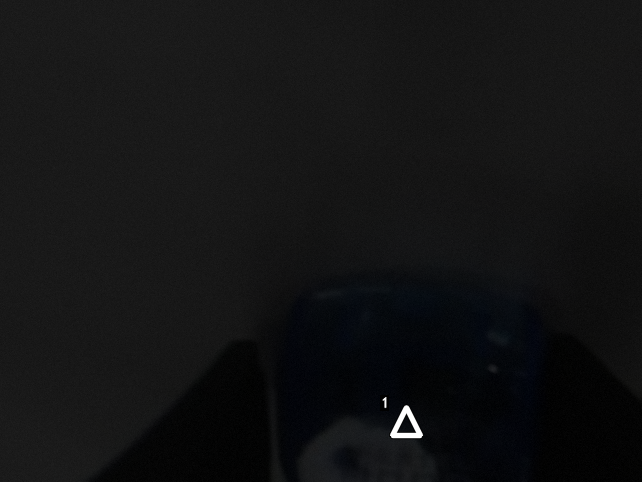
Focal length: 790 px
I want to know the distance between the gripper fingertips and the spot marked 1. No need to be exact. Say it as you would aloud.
Seventeen millimetres.
